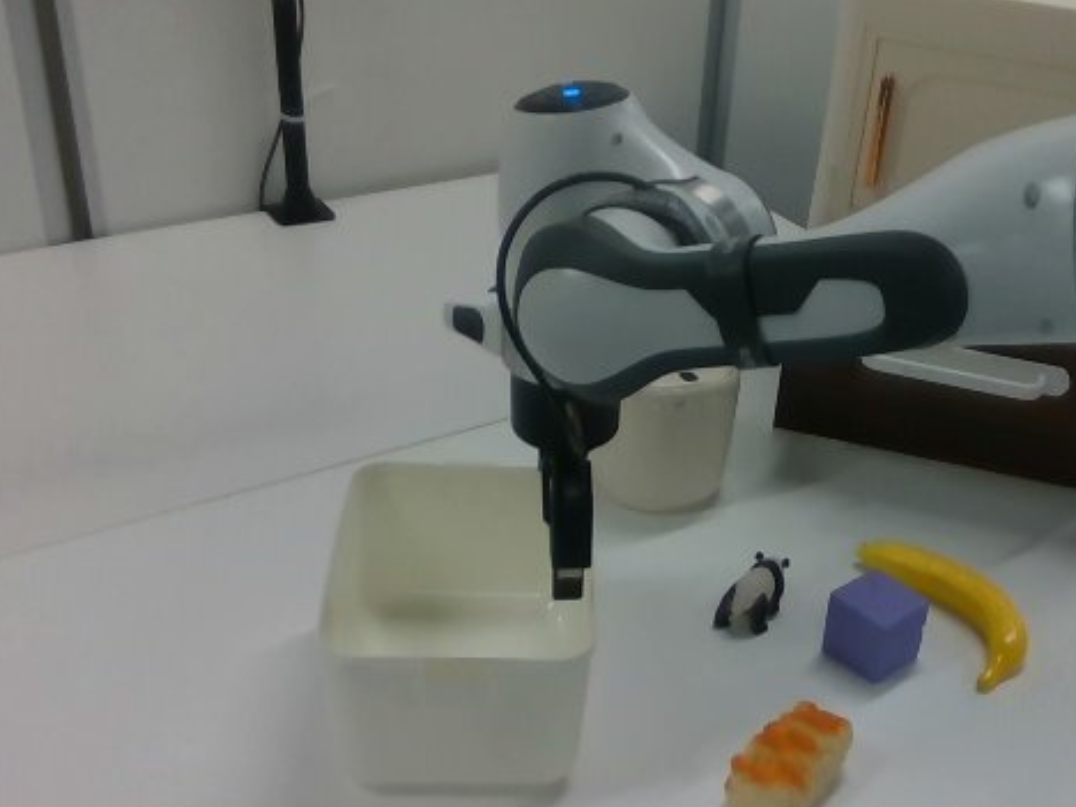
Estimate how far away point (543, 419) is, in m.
0.919
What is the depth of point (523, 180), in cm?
82.4
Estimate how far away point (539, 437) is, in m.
0.928
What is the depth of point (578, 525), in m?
0.926
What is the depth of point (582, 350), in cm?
74.1
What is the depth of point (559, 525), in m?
0.924
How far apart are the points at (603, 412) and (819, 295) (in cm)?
27.9
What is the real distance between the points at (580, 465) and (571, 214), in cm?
18.4
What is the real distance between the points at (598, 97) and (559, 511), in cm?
26.6
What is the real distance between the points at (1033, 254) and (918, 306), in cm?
5.7
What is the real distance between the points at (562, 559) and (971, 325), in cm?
36.8
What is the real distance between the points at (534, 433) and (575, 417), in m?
0.032
